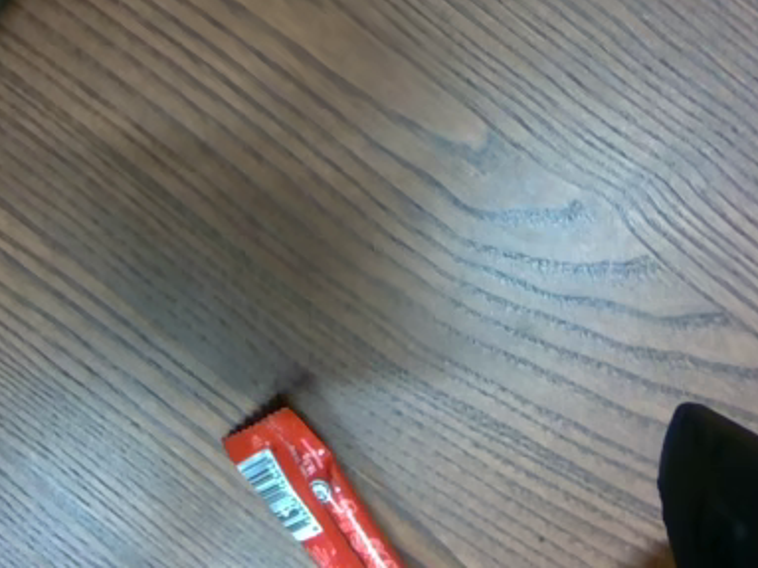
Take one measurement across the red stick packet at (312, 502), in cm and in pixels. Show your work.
True span ≈ 2.6 cm
Endpoints: (284, 525), (344, 477)
Span in the image = sqrt((344 - 284)^2 + (525 - 477)^2) = 77 px
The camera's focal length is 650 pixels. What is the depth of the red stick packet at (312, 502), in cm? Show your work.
Depth = focal length * true span / span in the image = 650 * 2.6 / 77 = 21.9 cm
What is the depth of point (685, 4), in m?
0.211
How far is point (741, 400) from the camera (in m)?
0.222
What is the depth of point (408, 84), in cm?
21.6
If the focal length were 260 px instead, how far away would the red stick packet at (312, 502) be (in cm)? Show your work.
Depth = focal length * true span / span in the image = 260 * 2.6 / 77 = 8.8 cm
